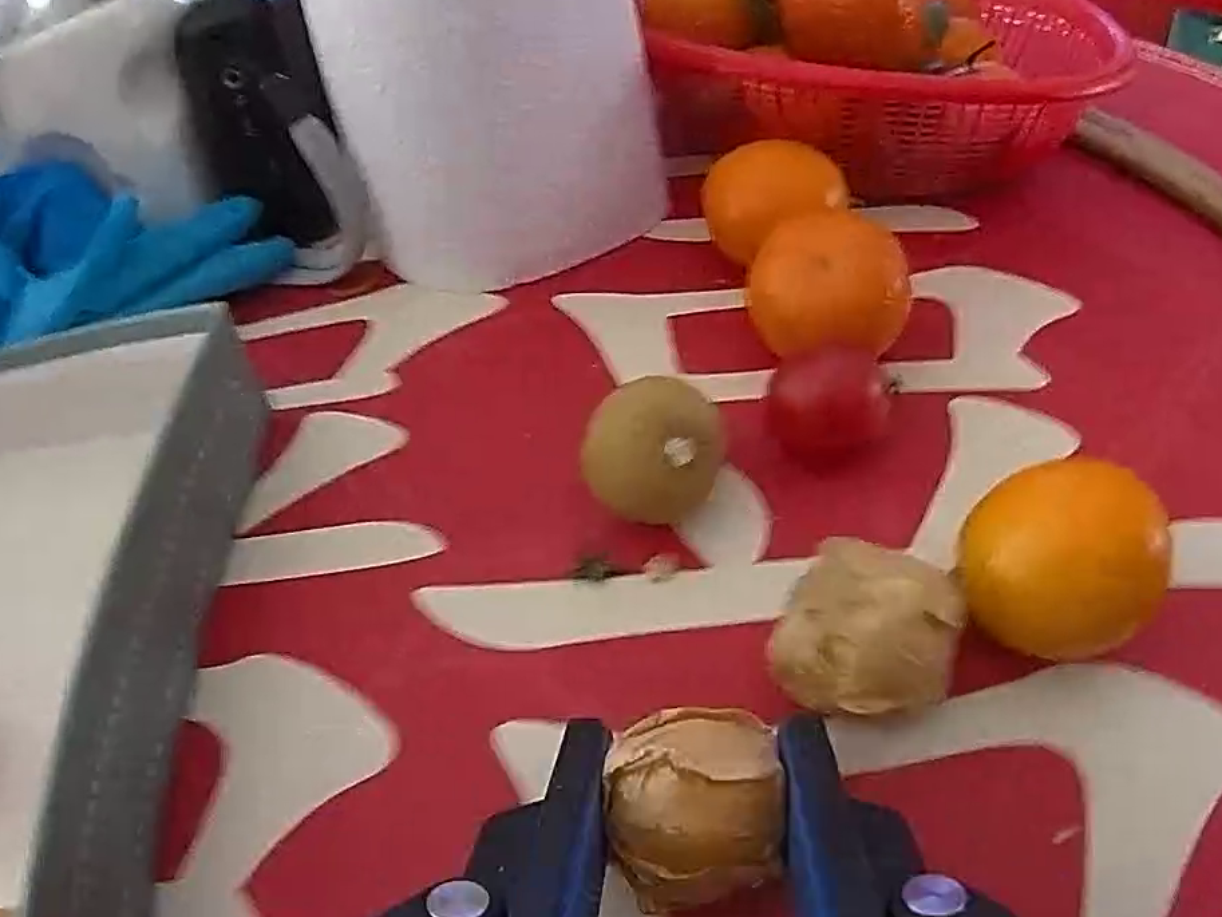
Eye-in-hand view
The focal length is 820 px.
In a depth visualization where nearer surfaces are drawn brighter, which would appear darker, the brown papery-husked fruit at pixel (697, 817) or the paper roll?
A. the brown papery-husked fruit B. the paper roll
B
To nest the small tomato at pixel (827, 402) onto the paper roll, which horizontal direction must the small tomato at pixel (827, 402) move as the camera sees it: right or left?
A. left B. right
A
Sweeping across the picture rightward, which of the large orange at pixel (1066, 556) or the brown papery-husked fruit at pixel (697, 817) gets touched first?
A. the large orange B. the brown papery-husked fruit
B
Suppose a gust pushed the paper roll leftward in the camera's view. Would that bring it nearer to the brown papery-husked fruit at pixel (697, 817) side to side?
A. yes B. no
B
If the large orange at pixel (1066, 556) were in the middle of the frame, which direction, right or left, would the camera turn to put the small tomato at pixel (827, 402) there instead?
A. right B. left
B
